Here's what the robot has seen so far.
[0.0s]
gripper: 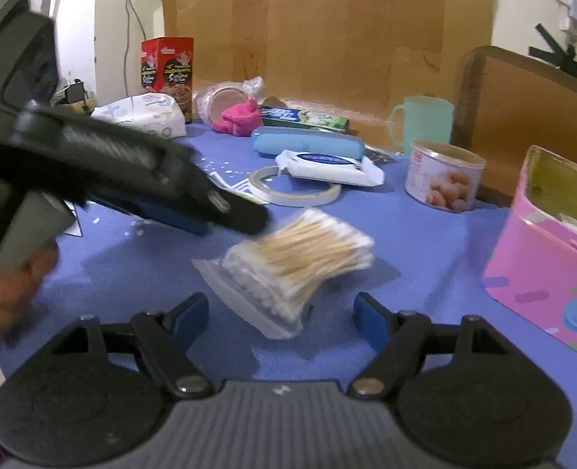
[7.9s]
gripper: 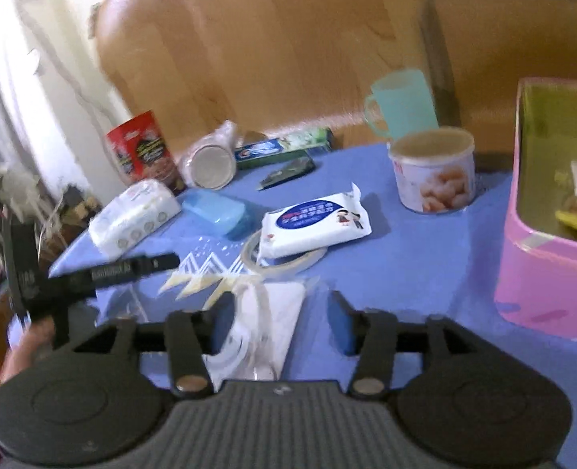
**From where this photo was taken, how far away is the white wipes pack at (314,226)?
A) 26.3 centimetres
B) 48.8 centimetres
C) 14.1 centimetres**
A

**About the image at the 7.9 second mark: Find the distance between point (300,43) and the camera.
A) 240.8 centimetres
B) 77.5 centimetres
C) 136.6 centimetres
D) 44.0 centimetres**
D

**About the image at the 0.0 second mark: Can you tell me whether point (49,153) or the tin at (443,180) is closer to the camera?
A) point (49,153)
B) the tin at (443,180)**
A

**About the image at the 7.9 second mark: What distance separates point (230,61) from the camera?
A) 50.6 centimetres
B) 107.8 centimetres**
A

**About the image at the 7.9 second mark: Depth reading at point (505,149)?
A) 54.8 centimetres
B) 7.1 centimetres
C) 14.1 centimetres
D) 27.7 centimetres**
D

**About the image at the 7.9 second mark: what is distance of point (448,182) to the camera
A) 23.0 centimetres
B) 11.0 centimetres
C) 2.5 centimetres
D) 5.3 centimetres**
A

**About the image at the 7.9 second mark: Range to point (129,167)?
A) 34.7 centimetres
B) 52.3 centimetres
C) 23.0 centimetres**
B

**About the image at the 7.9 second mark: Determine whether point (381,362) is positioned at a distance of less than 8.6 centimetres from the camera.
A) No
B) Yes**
B

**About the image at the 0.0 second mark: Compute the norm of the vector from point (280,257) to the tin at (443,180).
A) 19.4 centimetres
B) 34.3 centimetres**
A

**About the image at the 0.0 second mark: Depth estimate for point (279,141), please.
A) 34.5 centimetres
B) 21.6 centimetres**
A

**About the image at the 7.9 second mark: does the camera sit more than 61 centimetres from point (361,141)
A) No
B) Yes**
A

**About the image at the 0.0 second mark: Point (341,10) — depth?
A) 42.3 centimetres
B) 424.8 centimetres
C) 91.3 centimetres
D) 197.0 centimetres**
A

